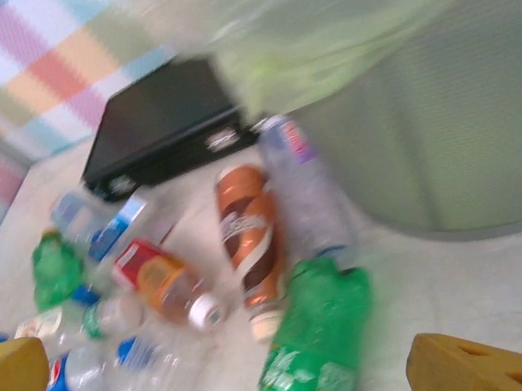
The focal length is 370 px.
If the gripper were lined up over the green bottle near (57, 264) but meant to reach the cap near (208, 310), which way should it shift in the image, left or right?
Right.
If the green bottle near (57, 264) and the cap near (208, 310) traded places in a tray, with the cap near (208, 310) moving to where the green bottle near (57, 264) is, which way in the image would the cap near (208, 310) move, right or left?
Left.
